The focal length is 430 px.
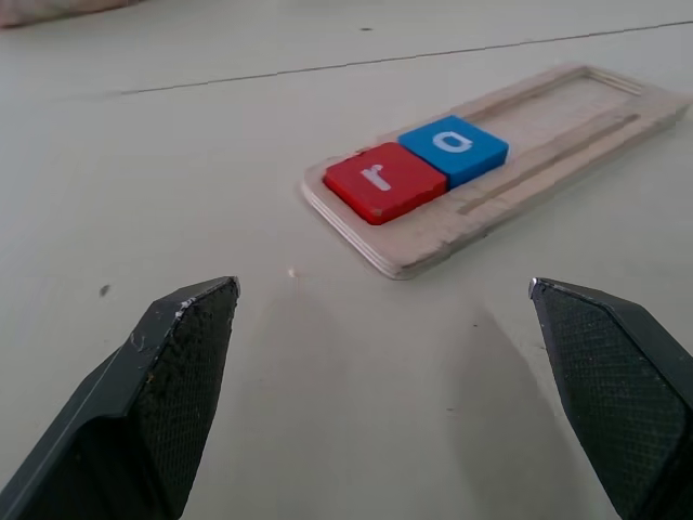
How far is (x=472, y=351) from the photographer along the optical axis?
0.109 meters

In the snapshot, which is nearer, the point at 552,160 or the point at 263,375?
the point at 263,375

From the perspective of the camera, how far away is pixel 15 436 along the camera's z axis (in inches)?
3.62

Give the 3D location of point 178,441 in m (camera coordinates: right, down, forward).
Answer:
(-0.027, 0.029, 0.068)

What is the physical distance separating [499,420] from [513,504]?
0.017 metres

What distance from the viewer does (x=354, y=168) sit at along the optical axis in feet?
0.488

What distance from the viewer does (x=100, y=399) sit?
0.189ft

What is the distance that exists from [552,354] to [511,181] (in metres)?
0.076

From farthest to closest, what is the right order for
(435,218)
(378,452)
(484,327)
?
(435,218), (484,327), (378,452)

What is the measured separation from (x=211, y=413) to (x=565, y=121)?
178 millimetres

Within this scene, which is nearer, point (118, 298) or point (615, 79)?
point (118, 298)

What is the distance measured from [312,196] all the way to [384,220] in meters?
0.028

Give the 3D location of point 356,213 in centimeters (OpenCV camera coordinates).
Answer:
(0.3, -1.5, 14.2)

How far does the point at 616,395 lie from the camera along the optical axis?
0.227 feet

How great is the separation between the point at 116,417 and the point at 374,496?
0.179 ft

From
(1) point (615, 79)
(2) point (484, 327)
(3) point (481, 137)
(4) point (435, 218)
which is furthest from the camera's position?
(1) point (615, 79)

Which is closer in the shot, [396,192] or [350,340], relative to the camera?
[350,340]

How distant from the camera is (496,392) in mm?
101

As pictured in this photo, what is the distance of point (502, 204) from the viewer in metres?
0.144

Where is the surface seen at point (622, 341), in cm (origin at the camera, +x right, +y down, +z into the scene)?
(4.5, 1.3, 6.8)

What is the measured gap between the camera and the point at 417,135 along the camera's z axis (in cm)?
16.1

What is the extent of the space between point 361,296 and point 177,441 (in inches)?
2.57

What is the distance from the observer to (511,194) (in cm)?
14.8
